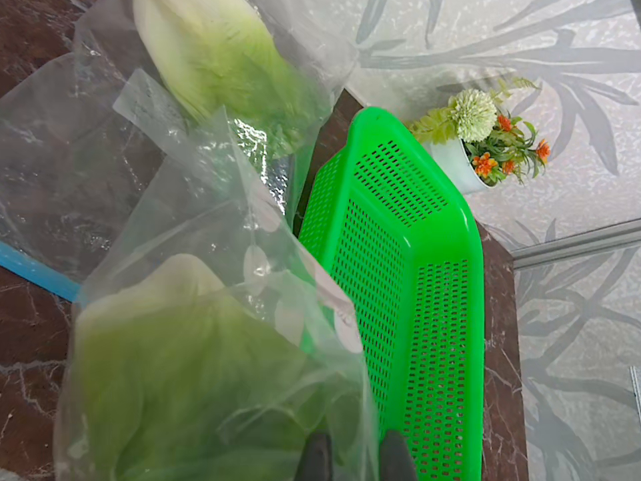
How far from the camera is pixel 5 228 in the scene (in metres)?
0.307

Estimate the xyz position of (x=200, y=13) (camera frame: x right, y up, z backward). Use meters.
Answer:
(-0.095, 0.172, -0.359)

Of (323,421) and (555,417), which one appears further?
(555,417)

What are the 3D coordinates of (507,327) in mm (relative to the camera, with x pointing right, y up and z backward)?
(353, -150, -821)

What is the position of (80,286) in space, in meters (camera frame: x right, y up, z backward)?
(-0.163, -0.028, -0.331)

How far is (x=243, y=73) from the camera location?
36.5 cm

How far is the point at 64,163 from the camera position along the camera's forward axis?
1.113 feet

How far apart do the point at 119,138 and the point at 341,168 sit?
0.613 ft

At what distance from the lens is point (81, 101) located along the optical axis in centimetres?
35.6

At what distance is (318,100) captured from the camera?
407mm

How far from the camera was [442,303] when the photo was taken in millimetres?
572

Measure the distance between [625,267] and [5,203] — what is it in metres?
0.937

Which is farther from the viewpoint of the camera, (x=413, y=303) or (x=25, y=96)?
(x=413, y=303)

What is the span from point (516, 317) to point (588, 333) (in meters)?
0.131

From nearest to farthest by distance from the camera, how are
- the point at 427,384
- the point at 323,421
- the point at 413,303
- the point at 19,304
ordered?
the point at 323,421 < the point at 19,304 < the point at 427,384 < the point at 413,303

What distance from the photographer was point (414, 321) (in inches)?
22.95

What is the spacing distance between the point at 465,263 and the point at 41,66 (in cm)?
48.5

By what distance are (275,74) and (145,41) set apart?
0.104m

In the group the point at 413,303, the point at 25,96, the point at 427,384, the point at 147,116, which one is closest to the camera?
the point at 25,96

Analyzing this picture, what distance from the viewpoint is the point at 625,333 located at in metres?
0.772

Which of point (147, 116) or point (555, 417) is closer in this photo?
point (147, 116)

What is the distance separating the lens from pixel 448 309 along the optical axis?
56.3cm

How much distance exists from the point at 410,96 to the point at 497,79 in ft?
0.418
